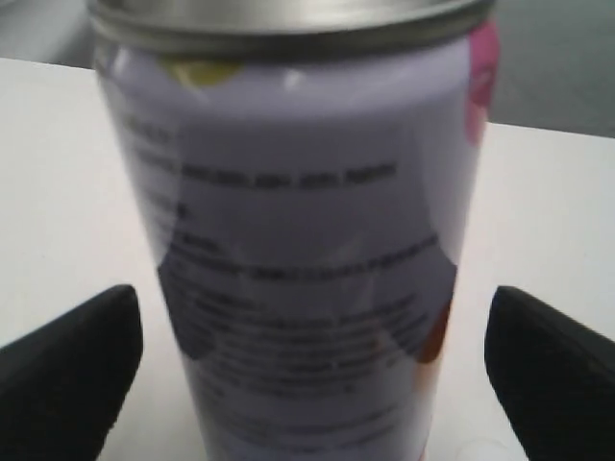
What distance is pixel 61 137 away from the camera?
1.079 feet

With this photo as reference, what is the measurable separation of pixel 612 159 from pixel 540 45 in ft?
0.98

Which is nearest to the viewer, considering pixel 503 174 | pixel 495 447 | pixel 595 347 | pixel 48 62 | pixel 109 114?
pixel 595 347

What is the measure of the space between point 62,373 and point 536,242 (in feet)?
0.68

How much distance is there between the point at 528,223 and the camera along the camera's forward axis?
236 millimetres

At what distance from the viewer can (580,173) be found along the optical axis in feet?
0.89

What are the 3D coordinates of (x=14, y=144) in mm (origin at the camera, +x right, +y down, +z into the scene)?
(-196, -45, 322)

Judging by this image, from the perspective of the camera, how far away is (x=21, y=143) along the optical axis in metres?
0.32

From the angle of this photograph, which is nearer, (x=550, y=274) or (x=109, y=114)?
(x=550, y=274)

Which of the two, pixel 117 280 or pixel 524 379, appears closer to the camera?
pixel 524 379

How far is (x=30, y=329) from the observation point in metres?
0.19

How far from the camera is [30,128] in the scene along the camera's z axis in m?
0.34

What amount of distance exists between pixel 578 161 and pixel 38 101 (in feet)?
1.29

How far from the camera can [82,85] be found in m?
0.41

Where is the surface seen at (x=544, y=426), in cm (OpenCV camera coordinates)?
(4.3, 3.9, 8.6)

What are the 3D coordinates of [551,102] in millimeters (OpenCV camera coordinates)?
(285, -128, 558)

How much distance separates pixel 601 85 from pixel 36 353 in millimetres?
607

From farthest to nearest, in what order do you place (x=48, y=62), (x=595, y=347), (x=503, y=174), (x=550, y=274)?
(x=48, y=62) → (x=503, y=174) → (x=550, y=274) → (x=595, y=347)

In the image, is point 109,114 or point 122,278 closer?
point 122,278

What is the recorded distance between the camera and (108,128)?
337 millimetres

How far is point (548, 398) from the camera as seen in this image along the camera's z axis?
0.09 metres

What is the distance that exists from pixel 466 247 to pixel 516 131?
12.9 centimetres

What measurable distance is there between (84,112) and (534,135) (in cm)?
32.0
